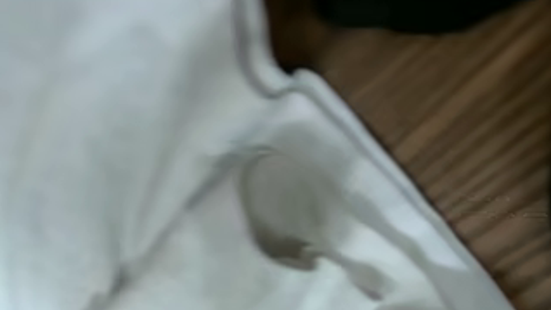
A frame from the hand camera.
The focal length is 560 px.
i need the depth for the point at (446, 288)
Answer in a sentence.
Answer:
I'd say 0.157 m.
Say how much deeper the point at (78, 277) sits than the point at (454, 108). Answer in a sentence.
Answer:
That's about 0.062 m.
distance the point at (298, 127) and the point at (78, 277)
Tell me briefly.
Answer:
Looks like 0.107 m.
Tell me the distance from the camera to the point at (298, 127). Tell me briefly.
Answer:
0.150 m from the camera.
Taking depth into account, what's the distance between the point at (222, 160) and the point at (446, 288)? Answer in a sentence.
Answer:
They're about 0.072 m apart.
